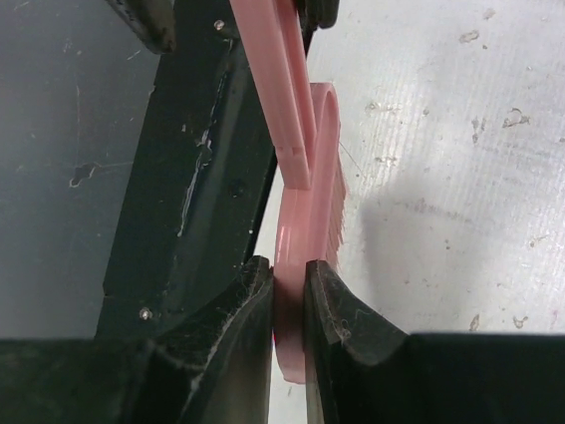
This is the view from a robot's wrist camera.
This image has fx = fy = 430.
How far is it from point (204,156) over to the pink brush at (307,208)?
22.7cm
How far into the scene is the pink brush at (307,208), counting from the camera?
13.6cm
Point (81,326) is how far from the camera?
39.5cm
What distance is point (249,171) from the camera at?
33.0cm
